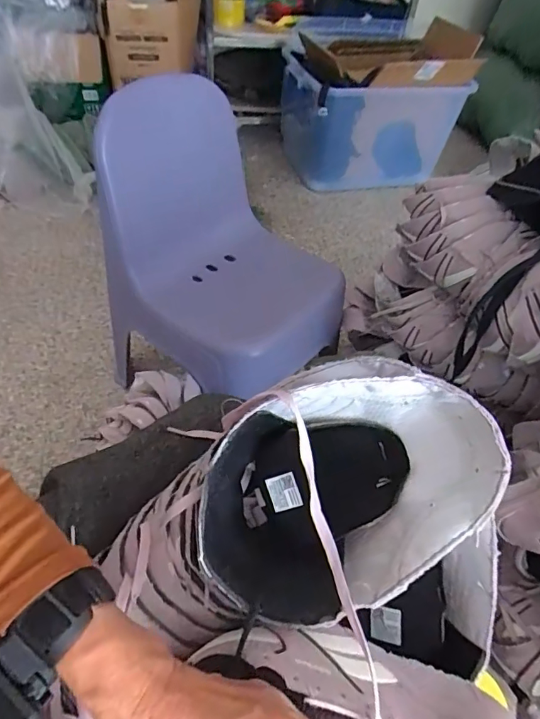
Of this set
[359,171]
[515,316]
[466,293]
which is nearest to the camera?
[515,316]

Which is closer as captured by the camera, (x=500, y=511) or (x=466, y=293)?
(x=500, y=511)

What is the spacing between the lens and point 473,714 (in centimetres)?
30.7

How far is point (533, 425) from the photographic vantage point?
24.09 inches

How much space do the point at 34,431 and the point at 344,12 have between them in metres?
1.59

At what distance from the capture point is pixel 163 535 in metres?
0.38

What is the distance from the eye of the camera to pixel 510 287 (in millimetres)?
568

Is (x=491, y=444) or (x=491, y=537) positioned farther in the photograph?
(x=491, y=537)

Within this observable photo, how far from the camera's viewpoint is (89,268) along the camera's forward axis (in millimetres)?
1273

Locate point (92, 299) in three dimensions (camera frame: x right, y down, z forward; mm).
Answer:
(-457, -154, 1186)

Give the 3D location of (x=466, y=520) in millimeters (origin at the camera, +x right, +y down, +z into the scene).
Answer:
(112, 92, 267)

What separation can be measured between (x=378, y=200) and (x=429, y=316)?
95.9 centimetres

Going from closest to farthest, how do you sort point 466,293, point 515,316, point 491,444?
point 491,444 < point 515,316 < point 466,293

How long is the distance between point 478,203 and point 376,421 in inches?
18.87

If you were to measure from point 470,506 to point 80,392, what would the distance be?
91.1 centimetres

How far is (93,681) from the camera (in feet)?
0.80

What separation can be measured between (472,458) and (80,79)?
172.4 centimetres

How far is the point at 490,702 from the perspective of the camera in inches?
12.42

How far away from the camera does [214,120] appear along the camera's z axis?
2.548ft

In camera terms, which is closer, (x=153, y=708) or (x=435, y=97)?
(x=153, y=708)

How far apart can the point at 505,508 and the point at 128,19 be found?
154.5 cm

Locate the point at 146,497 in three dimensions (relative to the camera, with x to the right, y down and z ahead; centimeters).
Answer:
(-11.7, 13.1, 44.0)

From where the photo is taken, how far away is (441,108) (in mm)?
1417
